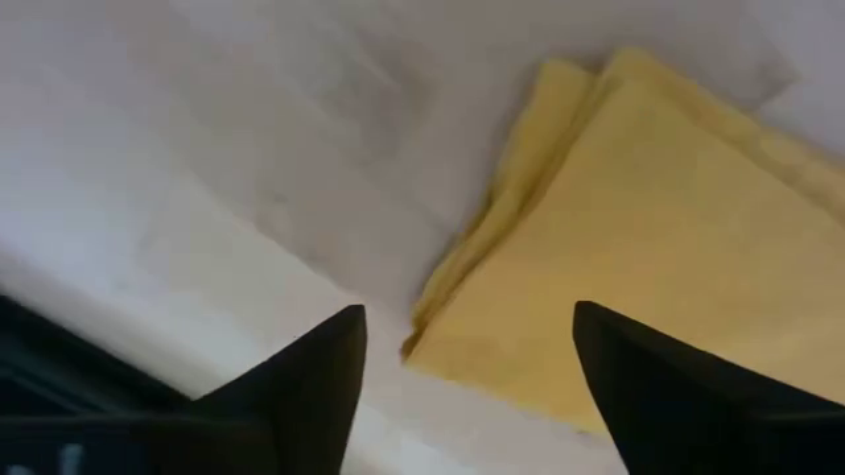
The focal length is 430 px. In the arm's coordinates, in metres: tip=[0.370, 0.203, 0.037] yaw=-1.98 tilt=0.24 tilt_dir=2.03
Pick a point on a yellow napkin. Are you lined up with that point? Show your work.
Yellow napkin: pixel (670, 232)
Spot straight below the gripper: (474, 245)
Gap right in the image ≈ 0.058 m
Gap up in the image ≈ 0.009 m
Image right, in the arm's axes = (cos(yaw), sin(yaw)) = (cos(-1.98), sin(-1.98)) = (-0.398, -0.917)
Image up, in the arm's axes = (-sin(yaw), cos(yaw)) = (0.917, -0.398)
Move = gap right × image right + gap up × image up = 0.058 × (-0.398, -0.917) + 0.009 × (0.917, -0.398) = (-0.015, -0.057) m
Target = tip + move = (0.370, 0.203) + (-0.015, -0.057) = (0.355, 0.146) m
Distance to move = √((-0.015)² + (-0.057)²) = 0.059 m
Lined up (within 0.02 m)? 0.059 ≥ 0.02, so no
